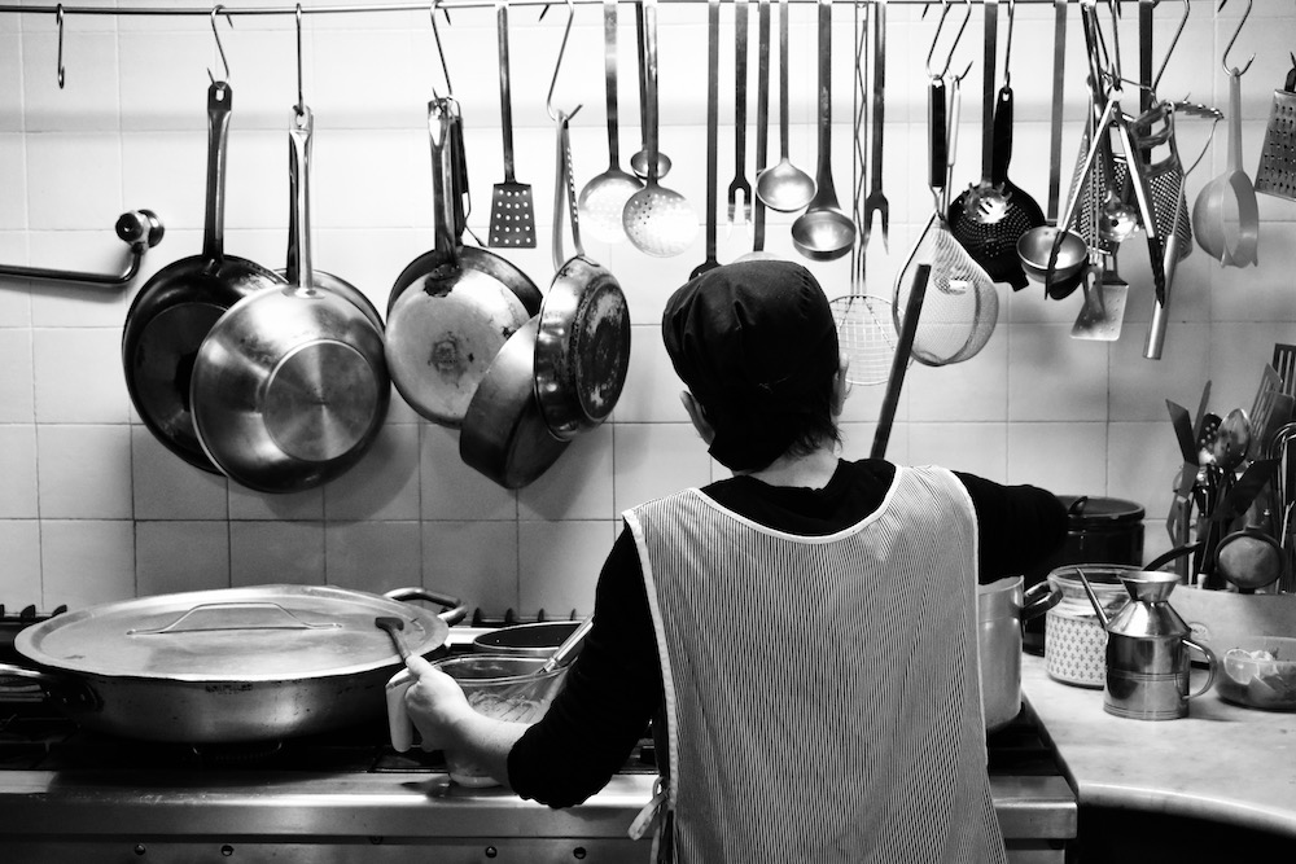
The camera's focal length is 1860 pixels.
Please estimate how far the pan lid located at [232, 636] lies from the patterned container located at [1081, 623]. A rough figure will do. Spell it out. One hundred eleven centimetres.
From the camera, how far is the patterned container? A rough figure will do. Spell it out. Two hundred forty-seven centimetres.
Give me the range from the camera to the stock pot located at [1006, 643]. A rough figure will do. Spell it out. Two hundred twenty-two centimetres.
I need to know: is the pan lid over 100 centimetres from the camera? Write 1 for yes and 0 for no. 1
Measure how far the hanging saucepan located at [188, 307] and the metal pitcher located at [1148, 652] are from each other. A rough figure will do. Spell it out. One hundred forty-three centimetres.
